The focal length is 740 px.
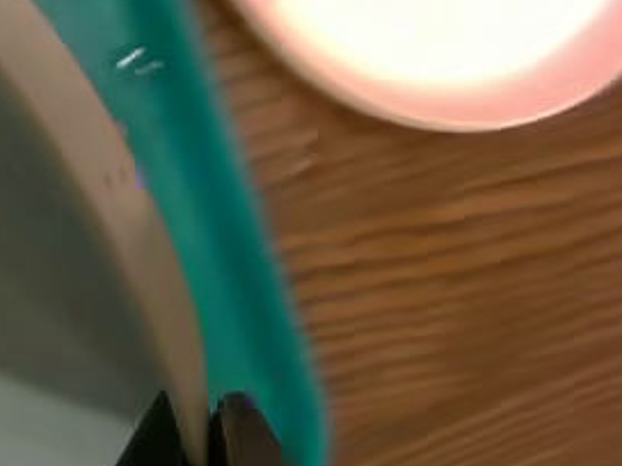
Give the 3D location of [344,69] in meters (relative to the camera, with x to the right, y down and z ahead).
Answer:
(0.010, -0.051, 0.229)

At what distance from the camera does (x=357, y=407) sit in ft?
0.870

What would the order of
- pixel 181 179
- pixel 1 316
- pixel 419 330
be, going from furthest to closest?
pixel 419 330 > pixel 181 179 > pixel 1 316

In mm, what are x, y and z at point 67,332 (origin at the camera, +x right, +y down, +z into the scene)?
(-35, 14, 105)

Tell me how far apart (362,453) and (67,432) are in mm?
170

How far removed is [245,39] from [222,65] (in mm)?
11

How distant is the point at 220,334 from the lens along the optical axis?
0.791 ft

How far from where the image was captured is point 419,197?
0.263 metres

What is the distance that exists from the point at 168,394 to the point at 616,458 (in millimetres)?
262

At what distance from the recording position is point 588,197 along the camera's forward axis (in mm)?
286

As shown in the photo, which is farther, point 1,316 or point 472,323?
point 472,323

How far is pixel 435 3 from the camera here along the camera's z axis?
24.5 centimetres

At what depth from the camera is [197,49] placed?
0.224 metres

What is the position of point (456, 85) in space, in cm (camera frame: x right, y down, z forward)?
(4.6, -4.8, 24.7)

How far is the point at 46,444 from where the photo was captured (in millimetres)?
114

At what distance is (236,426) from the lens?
8.1cm

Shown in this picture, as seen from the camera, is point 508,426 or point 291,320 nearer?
point 291,320

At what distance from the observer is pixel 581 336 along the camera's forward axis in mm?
294

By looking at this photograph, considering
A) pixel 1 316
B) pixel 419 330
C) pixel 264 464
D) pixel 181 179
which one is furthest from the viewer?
pixel 419 330

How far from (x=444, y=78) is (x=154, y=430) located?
19.1cm

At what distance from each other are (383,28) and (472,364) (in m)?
0.123

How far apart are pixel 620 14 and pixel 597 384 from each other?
135mm

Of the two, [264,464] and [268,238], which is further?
[268,238]
